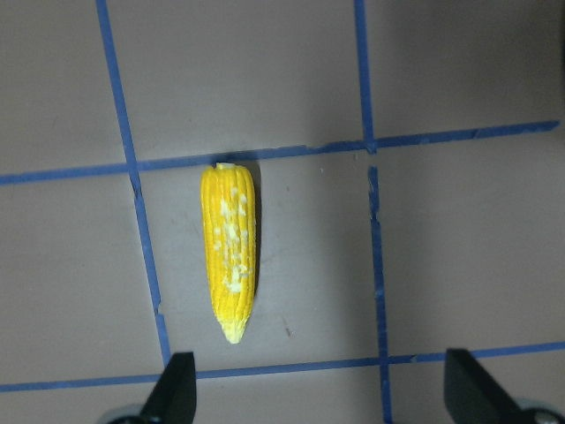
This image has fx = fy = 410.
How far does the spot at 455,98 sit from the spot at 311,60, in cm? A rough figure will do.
The spot at 455,98 lies at a distance from the spot at 311,60 of about 14 cm.
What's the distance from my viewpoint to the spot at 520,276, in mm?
In this image, the depth of the spot at 520,276 is roughly 430 mm.
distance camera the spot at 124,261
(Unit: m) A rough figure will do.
Looking through the camera, the spot at 124,261 is about 0.43 m away.
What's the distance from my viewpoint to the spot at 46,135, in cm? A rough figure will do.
From the lens, the spot at 46,135 is about 40 cm away.
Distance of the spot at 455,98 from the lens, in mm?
The camera sees the spot at 455,98 at a depth of 390 mm.
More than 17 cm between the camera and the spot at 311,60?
Yes
